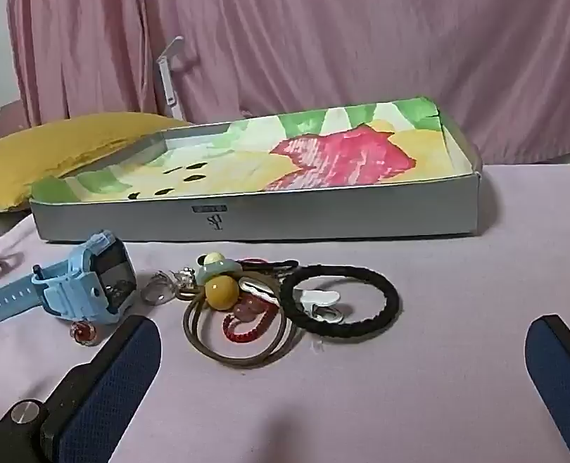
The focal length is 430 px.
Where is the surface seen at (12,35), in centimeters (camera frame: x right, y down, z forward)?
(-137.7, -90.4, 165.4)

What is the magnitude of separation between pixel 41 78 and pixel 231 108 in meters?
1.039

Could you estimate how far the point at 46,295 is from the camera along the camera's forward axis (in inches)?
8.10

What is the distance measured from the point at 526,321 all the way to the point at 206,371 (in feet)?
0.470

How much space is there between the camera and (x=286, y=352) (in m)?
0.184

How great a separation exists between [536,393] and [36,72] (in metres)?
2.210

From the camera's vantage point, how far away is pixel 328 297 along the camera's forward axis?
0.647 ft

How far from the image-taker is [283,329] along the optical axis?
0.194 m

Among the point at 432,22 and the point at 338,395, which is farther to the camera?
the point at 432,22

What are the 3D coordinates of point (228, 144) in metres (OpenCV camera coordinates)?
(-0.067, -0.101, 0.498)

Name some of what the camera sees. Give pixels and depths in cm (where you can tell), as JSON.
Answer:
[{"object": "black ring", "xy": [340, 300]}, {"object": "yellow bead", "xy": [222, 290], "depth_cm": 21.4}]

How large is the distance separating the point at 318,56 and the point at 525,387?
4.410 feet

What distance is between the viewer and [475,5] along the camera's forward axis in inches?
41.81

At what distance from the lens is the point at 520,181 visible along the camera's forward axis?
30.5 cm

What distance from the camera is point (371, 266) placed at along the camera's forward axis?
9.30 inches

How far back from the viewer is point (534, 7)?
100.8cm

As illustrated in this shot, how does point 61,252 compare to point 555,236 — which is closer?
point 555,236

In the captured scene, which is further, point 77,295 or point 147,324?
point 77,295
